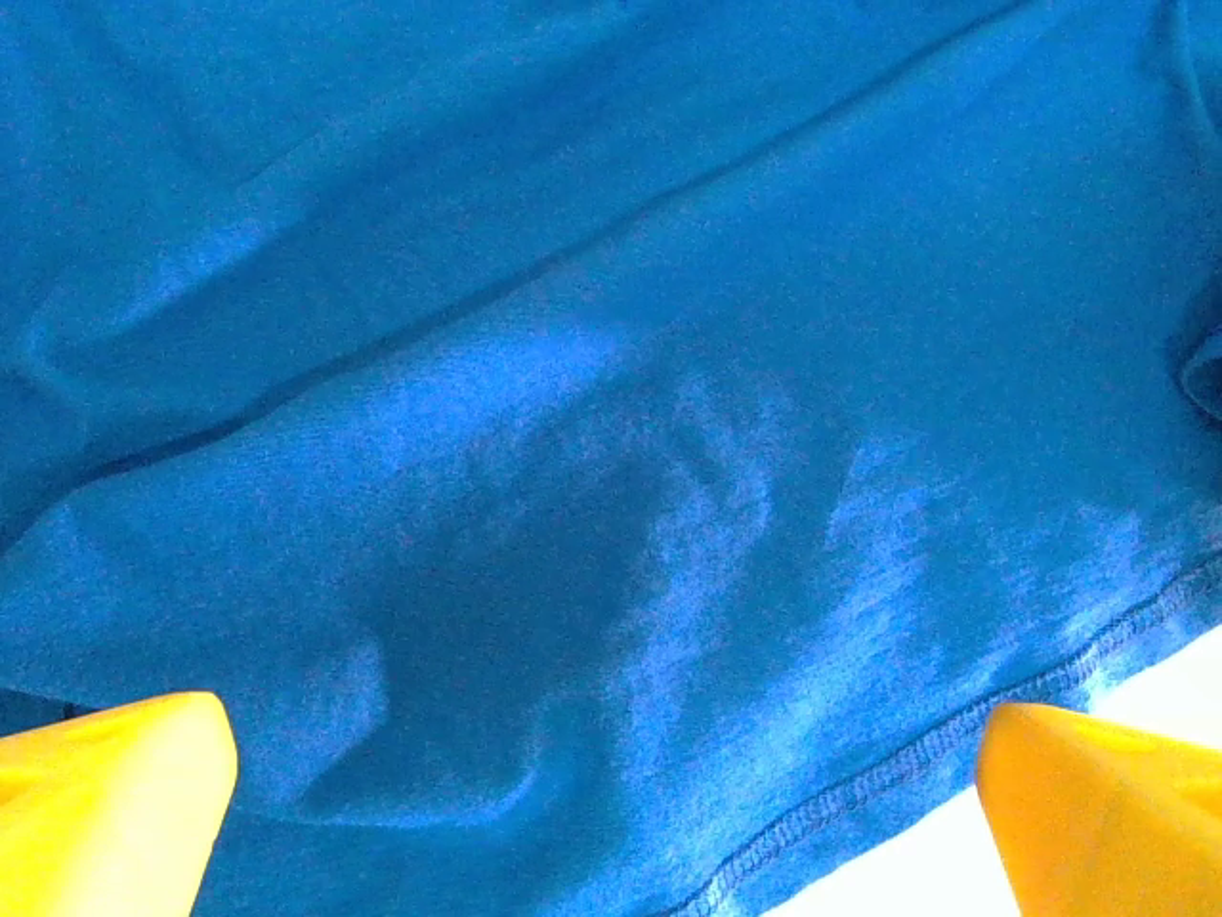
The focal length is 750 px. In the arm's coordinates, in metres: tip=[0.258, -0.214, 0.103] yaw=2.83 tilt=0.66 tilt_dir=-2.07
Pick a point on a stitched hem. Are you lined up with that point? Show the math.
Stitched hem: pixel (1190, 587)
Where the gripper would land, going straight down: (550, 680)
Gap right in the picture ≈ 0.173 m
Gap up in the picture ≈ 0.023 m
Picture right, in the arm's axes = (cos(yaw), sin(yaw)) = (cos(2.83), sin(2.83)) = (-0.952, 0.307)
Picture up, in the arm's axes = (-sin(yaw), cos(yaw)) = (-0.307, -0.952)
Move = gap right × picture right + gap up × picture up = 0.173 × (-0.952, 0.307) + 0.023 × (-0.307, -0.952) = (-0.172, 0.031) m
New position = tip + move = (0.258, -0.214) + (-0.172, 0.031) = (0.086, -0.183) m
Length of the move = √((-0.172)² + 0.031²) = 0.175 m
Lined up (within 0.02 m)? 0.175 ≥ 0.02, so no
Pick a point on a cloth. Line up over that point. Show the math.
Cloth: pixel (608, 415)
Where the gripper would land, going straight down: (550, 680)
Gap right in the picture ≈ 0.013 m
Gap up in the picture ≈ 0.064 m
Picture right, in the arm's axes = (cos(yaw), sin(yaw)) = (cos(2.83), sin(2.83)) = (-0.952, 0.307)
Picture up, in the arm's axes = (-sin(yaw), cos(yaw)) = (-0.307, -0.952)
Move = gap right × picture right + gap up × picture up = 0.013 × (-0.952, 0.307) + 0.064 × (-0.307, -0.952) = (-0.032, -0.057) m
New position = tip + move = (0.258, -0.214) + (-0.032, -0.057) = (0.226, -0.271) m
Length of the move = √((-0.032)² + (-0.057)²) = 0.065 m
Already lined up (within 0.02 m)? 0.065 ≥ 0.02, so no
